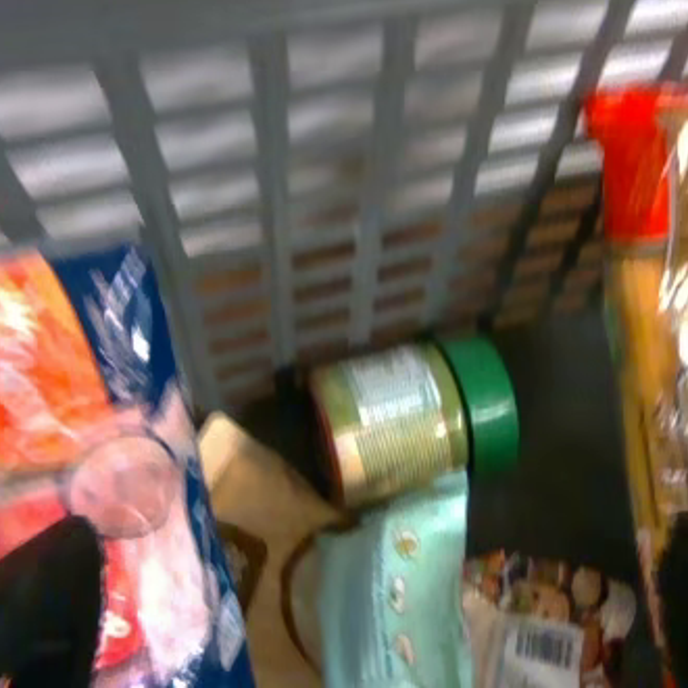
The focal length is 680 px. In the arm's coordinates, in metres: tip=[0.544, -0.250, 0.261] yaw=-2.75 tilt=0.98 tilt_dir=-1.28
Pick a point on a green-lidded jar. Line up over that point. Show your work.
Green-lidded jar: at (407, 397)
Going straight down, the gripper lands at: (328, 642)
Gap right in the picture ≈ 0.027 m
Gap up in the picture ≈ 0.094 m
Picture right, in the arm's axes = (cos(yaw), sin(yaw)) = (cos(-2.75), sin(-2.75)) = (-0.924, -0.382)
Picture up, in the arm's axes = (-sin(yaw), cos(yaw)) = (0.382, -0.924)
Move = gap right × picture right + gap up × picture up = 0.027 × (-0.924, -0.382) + 0.094 × (0.382, -0.924) = (0.011, -0.097) m
New position = tip + move = (0.544, -0.250) + (0.011, -0.097) = (0.555, -0.347) m
Distance to move = √(0.011² + (-0.097)²) = 0.098 m
Lined up already (within 0.02 m)? 0.098 ≥ 0.02, so no
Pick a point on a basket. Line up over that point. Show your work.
Basket: at (290, 101)
Going straight down, the gripper lands at: (328, 642)
Gap right in the picture ≈ -0.026 m
Gap up in the picture ≈ 0.123 m
Picture right, in the arm's axes = (cos(yaw), sin(yaw)) = (cos(-2.75), sin(-2.75)) = (-0.924, -0.382)
Picture up, in the arm's axes = (-sin(yaw), cos(yaw)) = (0.382, -0.924)
Move = gap right × picture right + gap up × picture up = -0.026 × (-0.924, -0.382) + 0.123 × (0.382, -0.924) = (0.071, -0.104) m
New position = tip + move = (0.544, -0.250) + (0.071, -0.104) = (0.615, -0.354) m
Distance to move = √(0.071² + (-0.104)²) = 0.126 m
Lined up already (within 0.02 m)? 0.126 ≥ 0.02, so no
